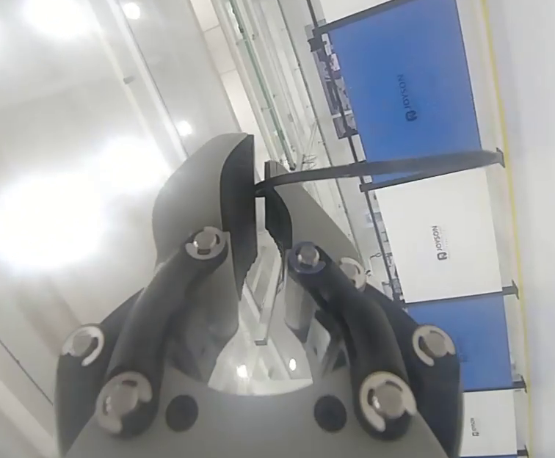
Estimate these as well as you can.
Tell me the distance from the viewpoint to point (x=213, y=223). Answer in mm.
98mm.
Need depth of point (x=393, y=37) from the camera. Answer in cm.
260.9cm.
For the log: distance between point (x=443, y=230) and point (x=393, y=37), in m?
1.901m.
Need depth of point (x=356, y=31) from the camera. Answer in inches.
103.0in.
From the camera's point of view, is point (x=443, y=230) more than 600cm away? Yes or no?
No.
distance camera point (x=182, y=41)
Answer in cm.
486.2cm.
